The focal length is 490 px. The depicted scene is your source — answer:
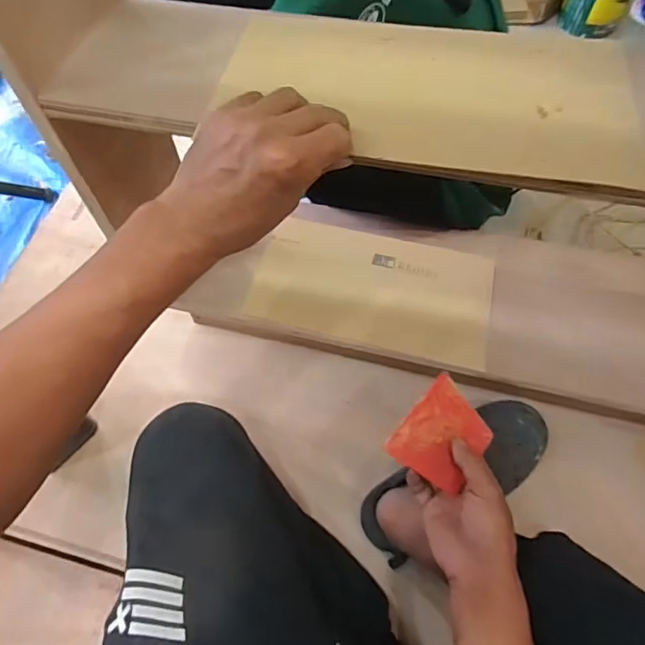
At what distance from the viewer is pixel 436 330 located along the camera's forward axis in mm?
662

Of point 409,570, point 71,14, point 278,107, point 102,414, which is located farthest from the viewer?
point 102,414

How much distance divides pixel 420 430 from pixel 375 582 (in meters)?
0.22

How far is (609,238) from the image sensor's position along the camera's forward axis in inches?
41.35

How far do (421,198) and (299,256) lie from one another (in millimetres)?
250

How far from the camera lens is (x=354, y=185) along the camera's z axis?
2.617 ft

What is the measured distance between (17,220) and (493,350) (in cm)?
112.2

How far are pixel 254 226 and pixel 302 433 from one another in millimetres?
440

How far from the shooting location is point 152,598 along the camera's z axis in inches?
20.64

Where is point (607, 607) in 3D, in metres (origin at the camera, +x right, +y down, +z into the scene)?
(0.248, 0.242, 0.485)

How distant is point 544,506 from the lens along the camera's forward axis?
0.65m

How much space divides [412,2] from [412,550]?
0.66m

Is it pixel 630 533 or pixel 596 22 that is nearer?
pixel 630 533

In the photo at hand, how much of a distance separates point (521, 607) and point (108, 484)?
0.56 metres

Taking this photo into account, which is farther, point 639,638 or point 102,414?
point 102,414

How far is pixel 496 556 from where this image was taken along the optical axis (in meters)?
0.46

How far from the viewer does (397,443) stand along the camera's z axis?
0.53m

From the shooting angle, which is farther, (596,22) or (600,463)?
(596,22)

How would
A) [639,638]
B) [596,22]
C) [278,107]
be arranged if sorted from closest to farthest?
[278,107], [639,638], [596,22]

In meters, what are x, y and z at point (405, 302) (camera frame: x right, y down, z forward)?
(0.110, -0.032, 0.669)

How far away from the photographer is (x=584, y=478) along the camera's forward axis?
0.66 metres

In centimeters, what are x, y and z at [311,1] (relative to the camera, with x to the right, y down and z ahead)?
(-1.4, -38.9, 54.8)

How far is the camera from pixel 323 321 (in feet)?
2.22
